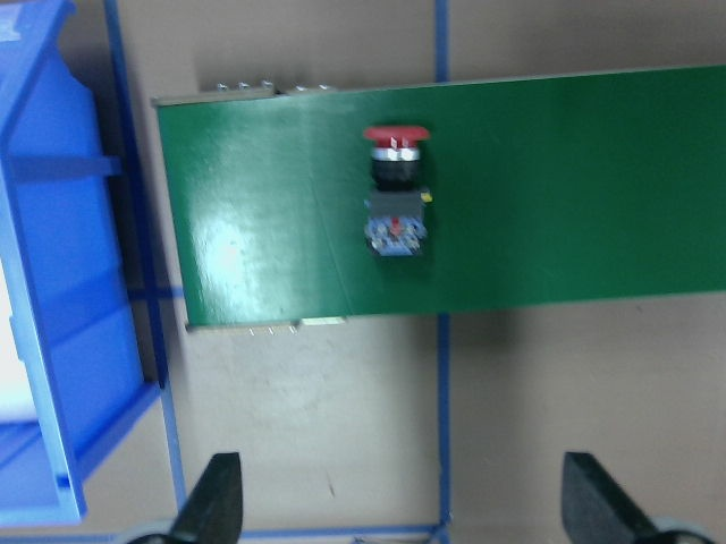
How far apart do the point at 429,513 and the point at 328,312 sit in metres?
0.241

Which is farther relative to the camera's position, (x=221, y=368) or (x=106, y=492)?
(x=106, y=492)

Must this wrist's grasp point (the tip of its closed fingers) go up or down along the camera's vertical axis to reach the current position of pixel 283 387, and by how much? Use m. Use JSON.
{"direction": "down", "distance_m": 0.041}

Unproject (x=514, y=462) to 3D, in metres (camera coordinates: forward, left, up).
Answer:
(0.469, -0.132, -0.169)

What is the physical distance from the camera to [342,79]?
1.300 feet

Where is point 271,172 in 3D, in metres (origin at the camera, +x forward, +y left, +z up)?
(0.346, 0.062, 0.067)

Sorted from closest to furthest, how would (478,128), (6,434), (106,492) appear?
(478,128), (6,434), (106,492)

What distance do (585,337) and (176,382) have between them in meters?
0.352

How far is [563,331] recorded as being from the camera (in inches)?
17.32

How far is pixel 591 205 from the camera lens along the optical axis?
13.68 inches

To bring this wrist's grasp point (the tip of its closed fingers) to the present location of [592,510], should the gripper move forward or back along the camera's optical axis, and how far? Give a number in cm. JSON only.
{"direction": "back", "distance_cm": 3.3}

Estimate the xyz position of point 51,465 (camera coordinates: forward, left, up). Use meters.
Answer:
(0.321, 0.193, -0.117)

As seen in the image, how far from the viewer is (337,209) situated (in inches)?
13.84

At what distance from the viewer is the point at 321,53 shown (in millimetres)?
392

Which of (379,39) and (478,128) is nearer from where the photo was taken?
(478,128)

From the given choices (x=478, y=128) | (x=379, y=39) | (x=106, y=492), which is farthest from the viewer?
(x=106, y=492)

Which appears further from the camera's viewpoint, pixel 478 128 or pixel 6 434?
pixel 6 434

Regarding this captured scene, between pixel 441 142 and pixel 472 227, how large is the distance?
6.0 centimetres

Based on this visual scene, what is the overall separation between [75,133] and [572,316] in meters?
0.404

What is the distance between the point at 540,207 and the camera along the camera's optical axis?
349 millimetres

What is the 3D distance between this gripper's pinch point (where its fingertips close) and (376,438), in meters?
0.318

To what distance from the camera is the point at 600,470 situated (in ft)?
0.434

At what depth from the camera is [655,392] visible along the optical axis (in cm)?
45.1

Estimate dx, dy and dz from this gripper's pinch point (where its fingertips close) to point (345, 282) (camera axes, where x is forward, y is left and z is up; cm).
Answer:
(20.3, 2.7, 5.2)

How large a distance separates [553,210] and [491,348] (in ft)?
0.471

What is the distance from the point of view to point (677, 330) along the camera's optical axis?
1.438ft

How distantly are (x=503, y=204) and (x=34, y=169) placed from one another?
0.289 meters
